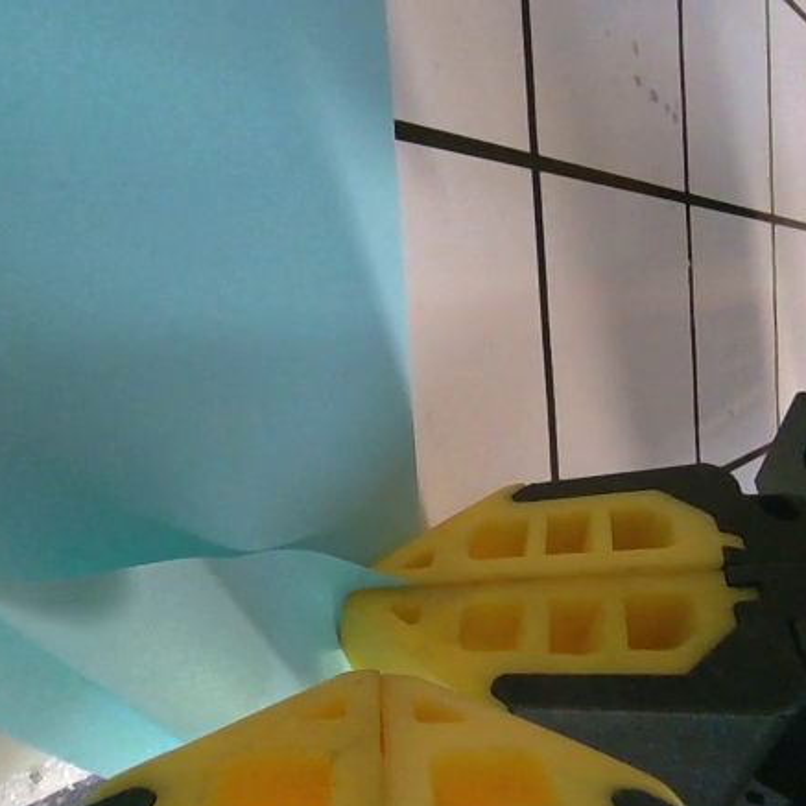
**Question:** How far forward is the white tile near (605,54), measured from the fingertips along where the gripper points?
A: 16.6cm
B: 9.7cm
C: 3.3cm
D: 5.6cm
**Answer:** A

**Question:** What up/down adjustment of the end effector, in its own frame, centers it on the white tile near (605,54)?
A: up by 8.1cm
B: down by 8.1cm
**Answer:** A

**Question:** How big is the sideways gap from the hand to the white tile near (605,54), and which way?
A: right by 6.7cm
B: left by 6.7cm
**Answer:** A

